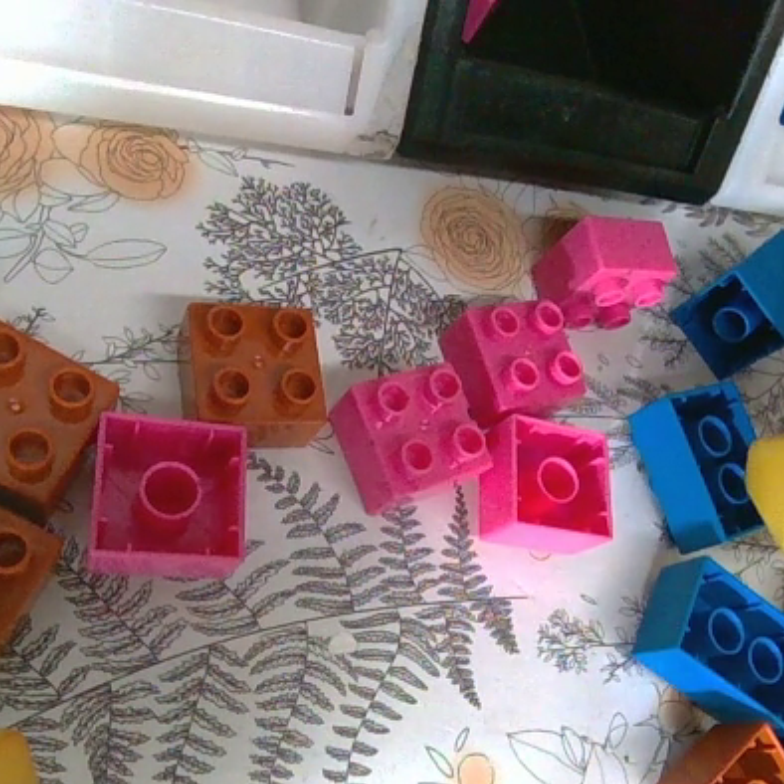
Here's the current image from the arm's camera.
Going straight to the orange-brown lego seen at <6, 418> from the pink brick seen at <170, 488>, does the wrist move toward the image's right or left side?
left
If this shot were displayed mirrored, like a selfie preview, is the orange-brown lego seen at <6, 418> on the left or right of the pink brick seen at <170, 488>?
right
